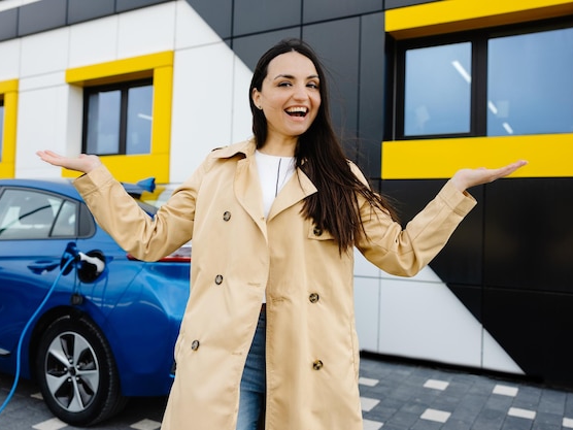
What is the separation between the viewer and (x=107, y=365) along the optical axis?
3.19 m

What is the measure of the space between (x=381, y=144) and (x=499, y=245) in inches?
59.3

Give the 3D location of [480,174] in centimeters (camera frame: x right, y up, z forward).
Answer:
(61, 13, 166)

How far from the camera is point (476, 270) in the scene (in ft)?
16.3

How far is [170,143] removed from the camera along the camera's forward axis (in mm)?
6952

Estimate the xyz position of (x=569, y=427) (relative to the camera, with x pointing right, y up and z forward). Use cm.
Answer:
(199, -150, 375)

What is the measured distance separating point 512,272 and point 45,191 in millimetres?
3949

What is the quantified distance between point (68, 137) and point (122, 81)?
3.91 ft

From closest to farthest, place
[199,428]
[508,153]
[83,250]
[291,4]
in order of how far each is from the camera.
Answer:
[199,428] < [83,250] < [508,153] < [291,4]

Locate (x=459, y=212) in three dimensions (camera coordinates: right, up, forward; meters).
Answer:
(0.54, 0.01, 1.65)

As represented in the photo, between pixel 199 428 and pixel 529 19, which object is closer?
pixel 199 428

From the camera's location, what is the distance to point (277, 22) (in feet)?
20.1

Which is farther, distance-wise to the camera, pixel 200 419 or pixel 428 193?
pixel 428 193

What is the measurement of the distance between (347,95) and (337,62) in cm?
41

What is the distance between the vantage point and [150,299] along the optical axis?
3.07 m

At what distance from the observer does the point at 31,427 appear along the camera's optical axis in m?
3.37

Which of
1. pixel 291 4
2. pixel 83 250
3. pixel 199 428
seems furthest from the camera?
pixel 291 4

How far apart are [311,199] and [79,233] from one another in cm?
224

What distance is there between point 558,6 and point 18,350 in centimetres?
517

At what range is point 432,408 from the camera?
13.2 feet

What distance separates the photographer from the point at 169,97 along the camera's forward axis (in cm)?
694

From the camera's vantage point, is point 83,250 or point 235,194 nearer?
point 235,194

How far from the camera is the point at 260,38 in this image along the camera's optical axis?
623 centimetres
